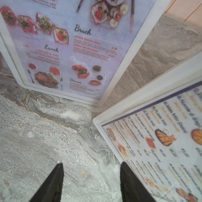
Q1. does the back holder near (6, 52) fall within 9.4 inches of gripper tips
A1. yep

